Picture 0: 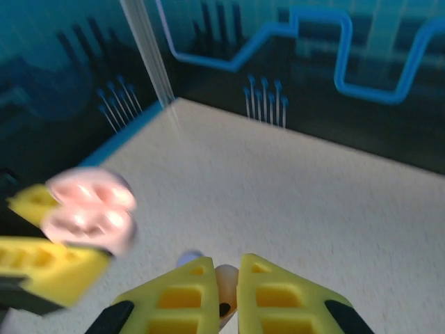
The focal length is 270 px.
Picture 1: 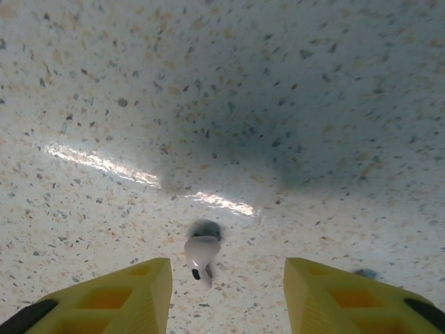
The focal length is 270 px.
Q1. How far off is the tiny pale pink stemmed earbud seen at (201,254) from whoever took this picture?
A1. 0.117 metres.

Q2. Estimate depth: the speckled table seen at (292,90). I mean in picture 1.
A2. 0.103 metres.

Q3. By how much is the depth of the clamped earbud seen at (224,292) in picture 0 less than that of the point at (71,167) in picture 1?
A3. 0.031 metres.

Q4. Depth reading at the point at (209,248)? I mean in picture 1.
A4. 0.119 metres.

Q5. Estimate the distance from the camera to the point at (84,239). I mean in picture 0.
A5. 0.144 metres.

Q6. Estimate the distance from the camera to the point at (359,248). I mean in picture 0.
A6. 0.486 metres.

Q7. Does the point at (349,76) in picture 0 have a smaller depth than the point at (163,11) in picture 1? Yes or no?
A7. No.

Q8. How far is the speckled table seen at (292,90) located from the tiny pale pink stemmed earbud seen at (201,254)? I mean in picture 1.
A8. 0.077 metres.

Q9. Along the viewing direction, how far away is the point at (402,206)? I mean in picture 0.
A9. 0.527 metres.

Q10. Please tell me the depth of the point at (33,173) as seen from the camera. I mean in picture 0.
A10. 0.681 metres.

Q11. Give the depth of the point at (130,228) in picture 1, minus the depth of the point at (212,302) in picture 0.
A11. 0.064 metres.

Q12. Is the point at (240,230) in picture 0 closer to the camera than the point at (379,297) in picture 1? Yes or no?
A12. No.

